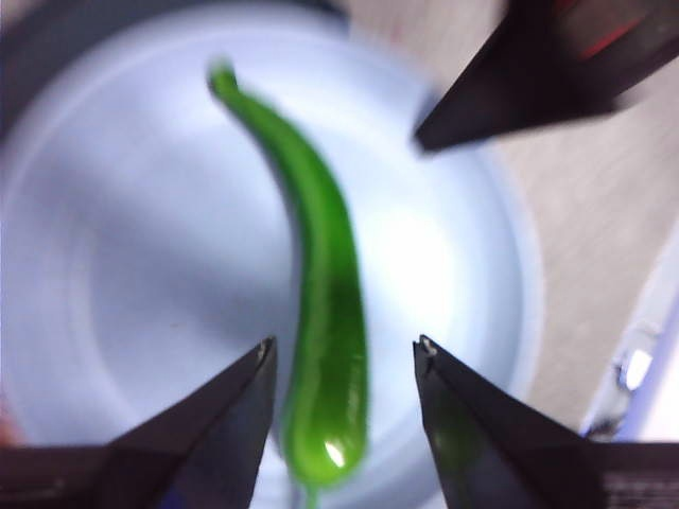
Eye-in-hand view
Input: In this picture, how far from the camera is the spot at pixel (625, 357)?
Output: 13.0 in
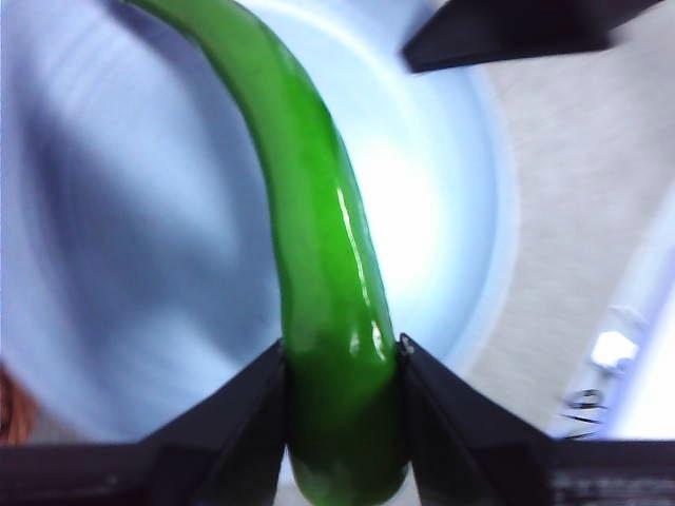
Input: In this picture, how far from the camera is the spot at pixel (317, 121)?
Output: 5.3 in
